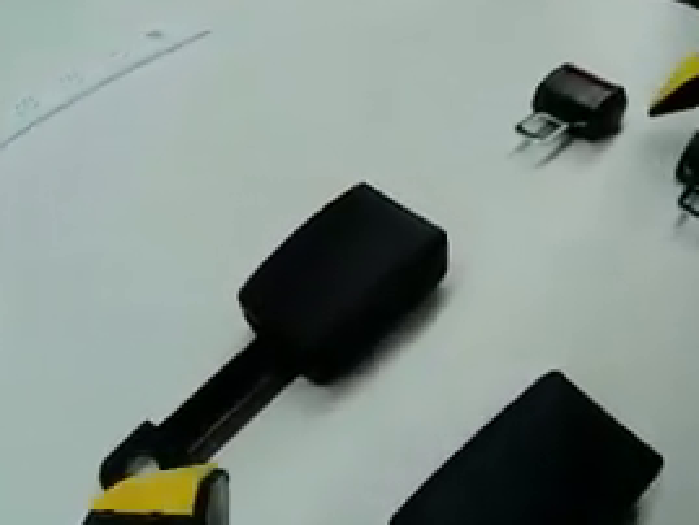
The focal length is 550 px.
additional distance pixel 601,45 beyond pixel 193,352 (centimetres) = 21.3
additional distance pixel 658,154 beyond pixel 81,271 (centimetres) = 6.2
distance camera to pixel 333,294 (centimetres) = 19.9
